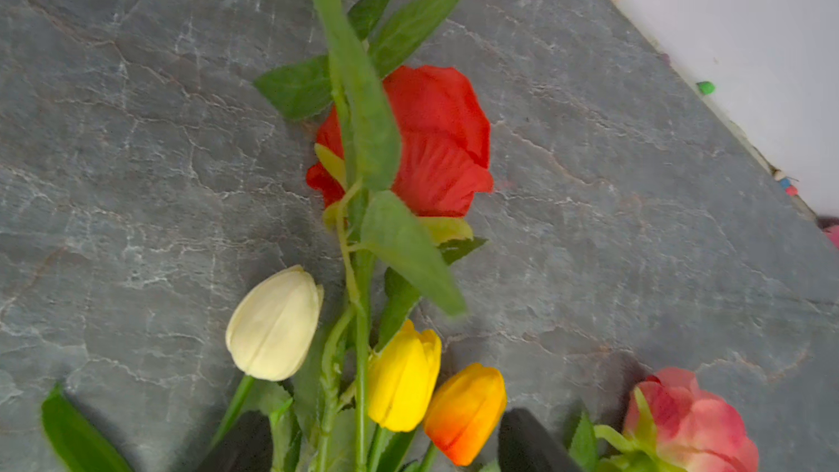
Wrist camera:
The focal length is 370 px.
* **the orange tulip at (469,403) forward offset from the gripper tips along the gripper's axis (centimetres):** 6.1
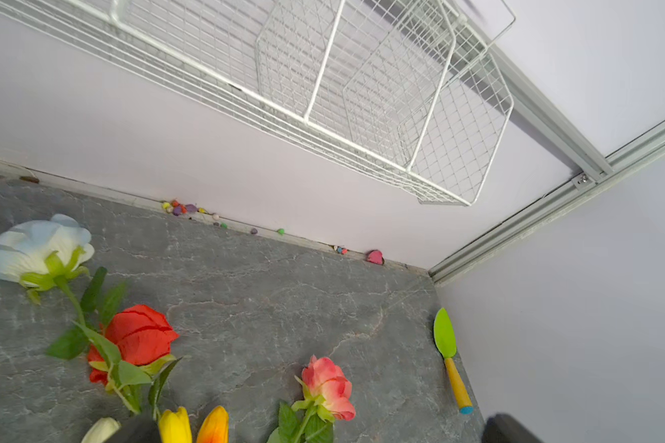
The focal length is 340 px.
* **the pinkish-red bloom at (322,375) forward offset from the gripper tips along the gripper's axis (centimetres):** 26.2
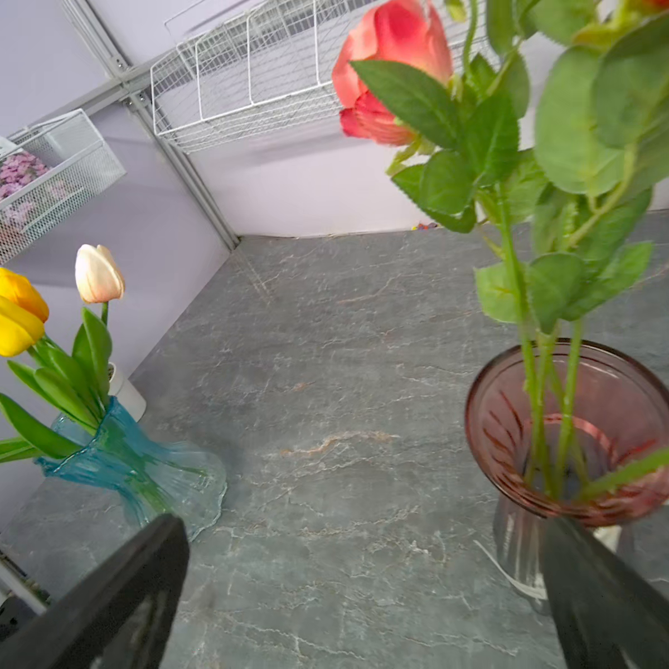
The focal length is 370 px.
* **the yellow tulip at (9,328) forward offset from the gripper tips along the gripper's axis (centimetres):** 18.8
